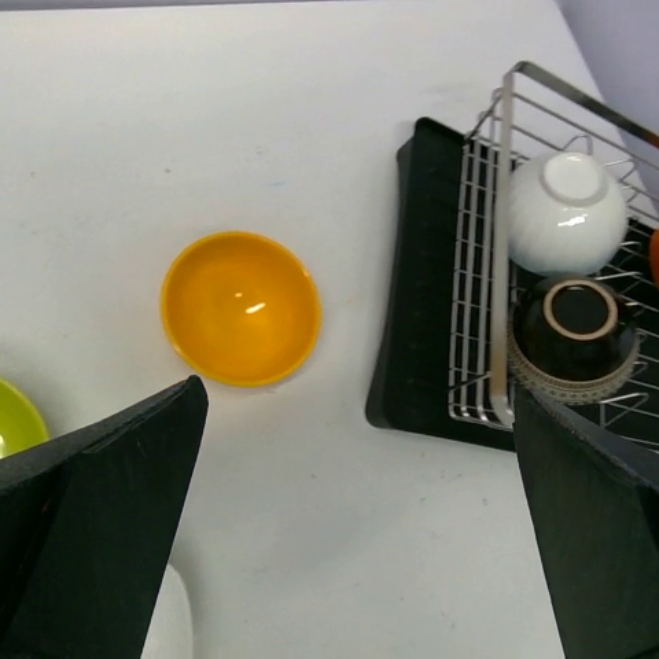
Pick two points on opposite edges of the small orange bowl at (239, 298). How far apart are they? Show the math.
Physical span ≈ 11.1 cm
Edges: (161, 309), (320, 309)
Apparent span = 320 − 161 = 159 px
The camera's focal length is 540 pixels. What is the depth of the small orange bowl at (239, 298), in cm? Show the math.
Distance from the camera = focal length × physical span ÷ apparent span = 540 × 11.1 ÷ 159 = 37.7 cm
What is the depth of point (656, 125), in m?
0.742
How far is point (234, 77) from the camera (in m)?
0.475
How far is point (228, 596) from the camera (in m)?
0.378
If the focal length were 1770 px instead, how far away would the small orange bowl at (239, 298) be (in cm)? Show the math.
Distance from the camera = focal length × physical span ÷ apparent span = 1770 × 11.1 ÷ 159 = 123.6 cm
